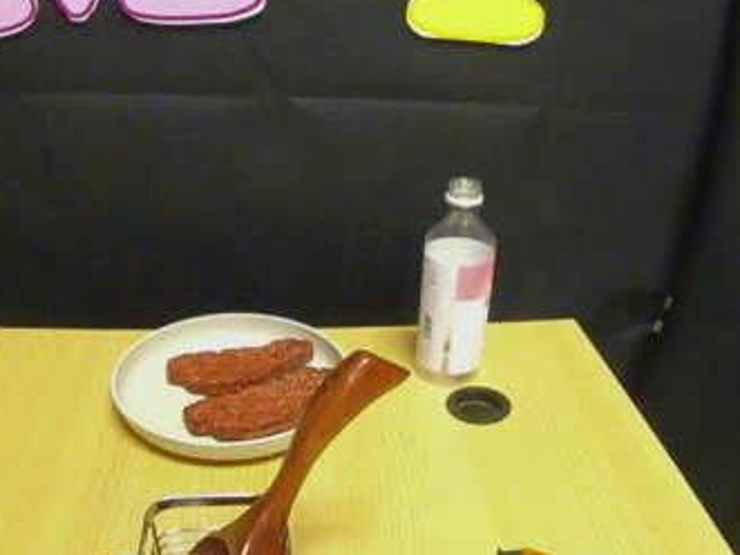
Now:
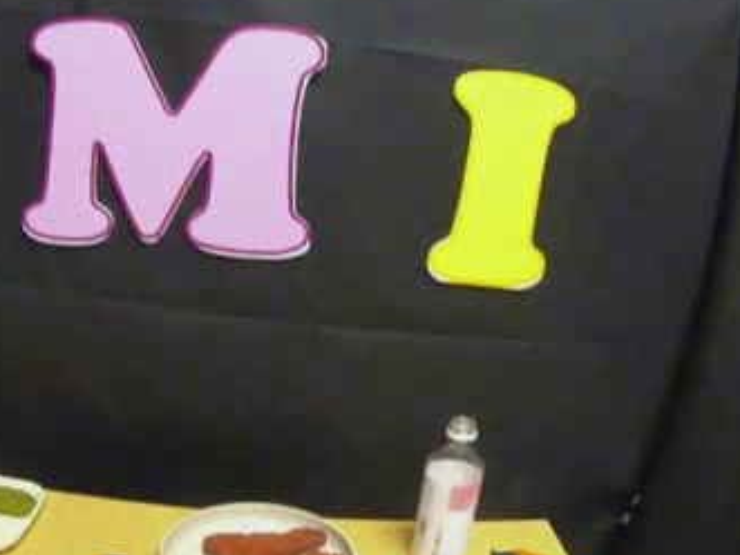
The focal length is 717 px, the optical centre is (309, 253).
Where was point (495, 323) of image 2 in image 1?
[492, 87]
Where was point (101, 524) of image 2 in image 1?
[49, 360]
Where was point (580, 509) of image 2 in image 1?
[606, 314]
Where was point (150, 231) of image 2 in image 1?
[80, 8]
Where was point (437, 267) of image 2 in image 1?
[418, 21]
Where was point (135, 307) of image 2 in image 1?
[72, 100]
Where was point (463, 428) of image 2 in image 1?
[466, 191]
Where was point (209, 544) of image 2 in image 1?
[173, 369]
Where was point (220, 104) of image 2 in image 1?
out of view
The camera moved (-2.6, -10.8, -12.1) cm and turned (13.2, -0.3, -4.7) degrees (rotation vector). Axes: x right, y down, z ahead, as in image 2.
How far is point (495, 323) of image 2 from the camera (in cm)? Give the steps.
In image 1: (492, 87)
Lens distortion: too large to triangulate
Depth by eye ~ 89.5 cm
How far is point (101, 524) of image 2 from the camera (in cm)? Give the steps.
In image 1: (49, 360)
Lens distortion: too large to triangulate
Depth by eye ~ 73.9 cm
